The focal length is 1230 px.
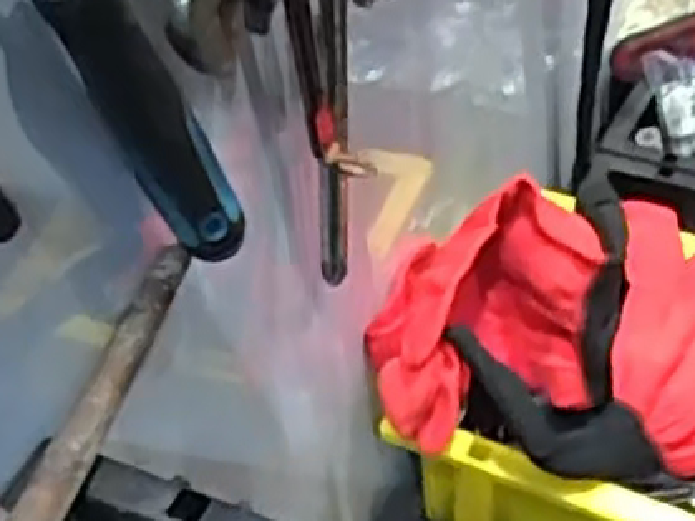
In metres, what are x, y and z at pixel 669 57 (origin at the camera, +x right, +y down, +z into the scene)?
(0.167, -0.105, 0.650)

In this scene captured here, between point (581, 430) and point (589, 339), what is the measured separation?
3.6 centimetres

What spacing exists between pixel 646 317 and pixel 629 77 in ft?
0.876

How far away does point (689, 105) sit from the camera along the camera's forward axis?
0.638m

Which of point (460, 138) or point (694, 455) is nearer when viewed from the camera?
point (694, 455)

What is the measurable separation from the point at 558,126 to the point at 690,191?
0.092 metres

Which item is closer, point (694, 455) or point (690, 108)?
point (694, 455)

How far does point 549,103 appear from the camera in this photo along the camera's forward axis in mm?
657

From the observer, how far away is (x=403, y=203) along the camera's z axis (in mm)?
482

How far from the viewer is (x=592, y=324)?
0.393 meters

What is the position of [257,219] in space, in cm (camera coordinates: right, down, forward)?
(-2.3, -1.0, 32.3)

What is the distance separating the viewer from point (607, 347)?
399 mm

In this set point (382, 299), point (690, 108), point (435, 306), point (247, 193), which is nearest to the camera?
point (247, 193)

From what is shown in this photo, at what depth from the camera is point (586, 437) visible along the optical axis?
41.0cm

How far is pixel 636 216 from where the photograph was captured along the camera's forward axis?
444mm

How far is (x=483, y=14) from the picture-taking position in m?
0.697

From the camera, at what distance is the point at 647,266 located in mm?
424

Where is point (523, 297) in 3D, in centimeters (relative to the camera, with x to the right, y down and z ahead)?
(6.1, 1.3, 42.9)

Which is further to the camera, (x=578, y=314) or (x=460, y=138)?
(x=460, y=138)

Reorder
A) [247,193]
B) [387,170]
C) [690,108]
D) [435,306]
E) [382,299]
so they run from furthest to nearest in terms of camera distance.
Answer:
[690,108] > [387,170] > [382,299] > [435,306] > [247,193]

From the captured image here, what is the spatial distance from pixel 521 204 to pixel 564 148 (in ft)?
0.892

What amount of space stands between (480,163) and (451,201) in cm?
2.5

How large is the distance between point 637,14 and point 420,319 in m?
0.344
